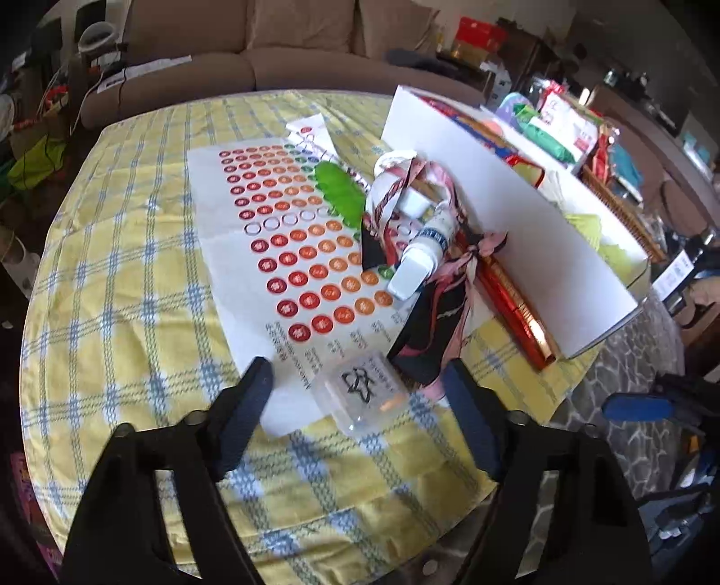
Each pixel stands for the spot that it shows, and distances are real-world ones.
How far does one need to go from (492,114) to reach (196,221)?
78.6 cm

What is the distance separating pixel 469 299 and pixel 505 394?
0.202 feet

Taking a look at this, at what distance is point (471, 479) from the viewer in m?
0.10

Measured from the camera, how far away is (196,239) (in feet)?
0.50

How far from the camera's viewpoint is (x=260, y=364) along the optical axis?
0.10 m

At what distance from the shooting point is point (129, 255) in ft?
0.43

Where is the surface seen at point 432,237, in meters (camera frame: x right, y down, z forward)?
(0.045, -0.032, 0.163)

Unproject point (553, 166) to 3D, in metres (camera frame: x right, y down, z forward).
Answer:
(0.263, -0.166, 0.277)

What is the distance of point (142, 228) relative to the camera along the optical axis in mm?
145

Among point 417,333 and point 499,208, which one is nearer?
point 417,333

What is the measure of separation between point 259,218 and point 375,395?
0.13 meters

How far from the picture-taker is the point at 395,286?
0.486 ft

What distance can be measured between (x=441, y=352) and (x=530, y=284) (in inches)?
4.02

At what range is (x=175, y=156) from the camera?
20.1 cm

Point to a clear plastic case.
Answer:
[360, 395]

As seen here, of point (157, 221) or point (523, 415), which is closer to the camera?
point (523, 415)

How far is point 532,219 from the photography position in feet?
0.50

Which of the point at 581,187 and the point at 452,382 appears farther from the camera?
the point at 581,187
